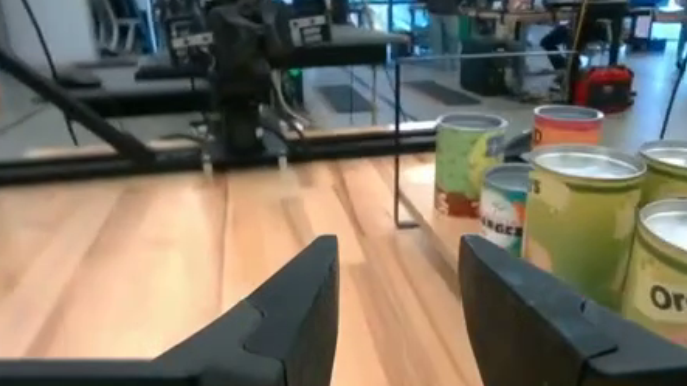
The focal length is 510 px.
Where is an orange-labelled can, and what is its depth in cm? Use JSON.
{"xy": [566, 124], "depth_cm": 46.7}
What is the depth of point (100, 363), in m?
0.036
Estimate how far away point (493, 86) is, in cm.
496.9
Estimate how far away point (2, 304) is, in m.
0.429
